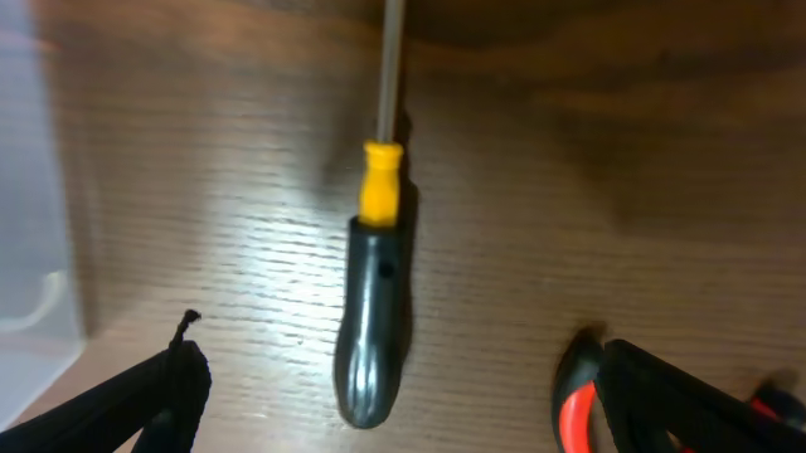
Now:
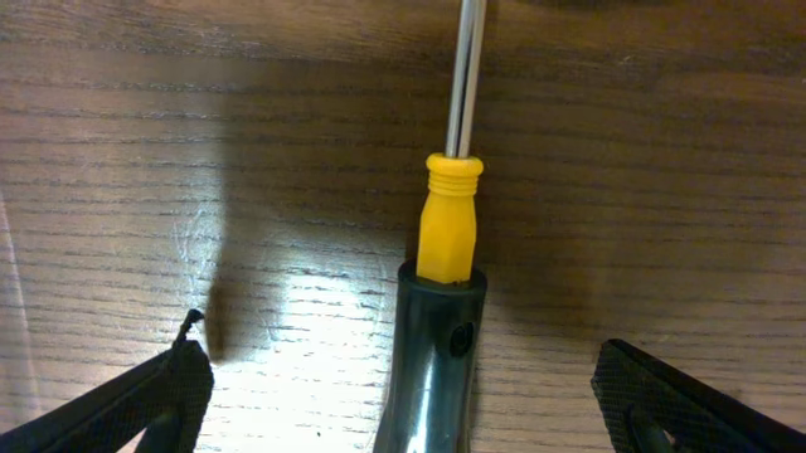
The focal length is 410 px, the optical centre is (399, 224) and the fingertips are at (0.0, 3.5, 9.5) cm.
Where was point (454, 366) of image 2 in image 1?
[384, 284]
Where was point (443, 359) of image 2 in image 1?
[377, 279]
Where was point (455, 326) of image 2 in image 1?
[383, 259]
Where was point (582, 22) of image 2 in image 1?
[471, 58]
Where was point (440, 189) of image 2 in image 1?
[373, 165]
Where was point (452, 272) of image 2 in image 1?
[383, 221]
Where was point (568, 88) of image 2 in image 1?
[465, 99]
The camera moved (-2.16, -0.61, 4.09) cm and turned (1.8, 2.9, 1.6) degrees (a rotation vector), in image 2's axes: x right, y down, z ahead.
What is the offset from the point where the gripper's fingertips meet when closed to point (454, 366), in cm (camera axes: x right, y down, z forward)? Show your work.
In image 1: (384, 284)
Lens distortion: small
Corrected for the turn = (384, 284) rotated by (-1.8, -2.9, -1.6) degrees = (365, 298)
Parallax in x = 365 − 454 = -89 px
Pixels from centre = 365 − 399 = -34 px
Depth = (focal length × move right − pixels from centre × move ahead) ÷ parallax = (410 × (-2.16) − (-34) × 4.09) ÷ (-89) = (-885.6 − (-139.06)) ÷ (-89) = -746.54 ÷ (-89) = 8.4 cm
Right of the camera = (x − centre x) × depth ÷ focal length = (454 − 399) × 8.4 ÷ 410 = 1.1 cm
Down from the camera = (y − centre y) × depth ÷ focal length = (366 − 224) × 8.4 ÷ 410 = 2.9 cm
From the fingertips = (right, down, depth) − fingertips = (1.1, 2.9, 8.4) − (0.0, 3.5, 9.5) = (1.1, -0.6, -1.1) cm
Would closing now pinch that exact spot? yes
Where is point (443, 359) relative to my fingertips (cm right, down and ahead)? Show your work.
In image 1: (377, 279)
Lens distortion: small
Corrected for the turn = (377, 279) rotated by (-1.8, -2.9, -1.6) degrees = (358, 293)
Parallax in x = 358 − 443 = -85 px
Pixels from centre = 358 − 399 = -41 px
Depth = (focal length × move right − pixels from centre × move ahead) ÷ parallax = (410 × (-2.16) − (-41) × 4.09) ÷ (-85) = (-885.6 − (-167.69)) ÷ (-85) = -717.91 ÷ (-85) = 8.4 cm
Right of the camera = (x − centre x) × depth ÷ focal length = (443 − 399) × 8.4 ÷ 410 = 0.9 cm
Down from the camera = (y − centre y) × depth ÷ focal length = (359 − 224) × 8.4 ÷ 410 = 2.8 cm
From the fingertips = (right, down, depth) − fingertips = (0.9, 2.8, 8.4) − (0.0, 3.5, 9.5) = (0.9, -0.7, -1.1) cm
Would closing now pinch that exact spot? maybe
